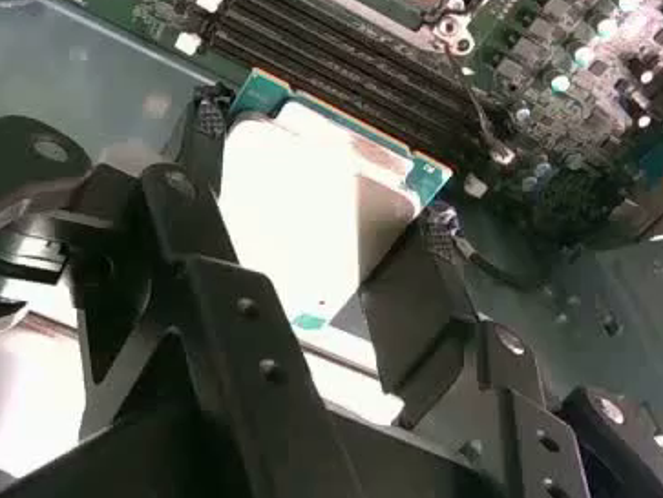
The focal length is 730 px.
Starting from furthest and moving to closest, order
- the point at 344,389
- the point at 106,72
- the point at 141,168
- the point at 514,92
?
1. the point at 514,92
2. the point at 106,72
3. the point at 344,389
4. the point at 141,168

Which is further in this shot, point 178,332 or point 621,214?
point 621,214

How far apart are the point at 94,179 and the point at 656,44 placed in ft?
0.935

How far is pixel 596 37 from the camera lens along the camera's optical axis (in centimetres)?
31.6

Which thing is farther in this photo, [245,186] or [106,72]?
[106,72]

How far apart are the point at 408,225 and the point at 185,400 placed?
8.9 centimetres

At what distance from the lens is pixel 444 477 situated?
0.298 feet

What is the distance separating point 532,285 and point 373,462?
0.260 metres

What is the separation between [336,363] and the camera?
217 mm

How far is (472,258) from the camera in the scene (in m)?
0.324

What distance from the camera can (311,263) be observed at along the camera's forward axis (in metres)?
0.157

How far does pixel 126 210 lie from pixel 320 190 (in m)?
0.050

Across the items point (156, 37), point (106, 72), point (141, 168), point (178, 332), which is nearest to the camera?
point (178, 332)

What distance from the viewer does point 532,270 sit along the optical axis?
344mm

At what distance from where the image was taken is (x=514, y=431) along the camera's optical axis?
0.319 feet

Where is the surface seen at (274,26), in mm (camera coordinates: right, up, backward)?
(-24, 95, -304)

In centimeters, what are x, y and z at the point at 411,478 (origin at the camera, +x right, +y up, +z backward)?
(0.9, -2.7, -8.7)

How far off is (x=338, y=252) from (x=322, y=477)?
0.292 ft

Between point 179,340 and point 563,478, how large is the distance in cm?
5.0

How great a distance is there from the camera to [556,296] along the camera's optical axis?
33.5 cm

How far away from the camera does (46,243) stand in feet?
0.353

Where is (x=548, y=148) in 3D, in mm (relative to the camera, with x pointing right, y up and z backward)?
(101, 47, -350)

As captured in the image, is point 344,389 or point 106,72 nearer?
point 344,389
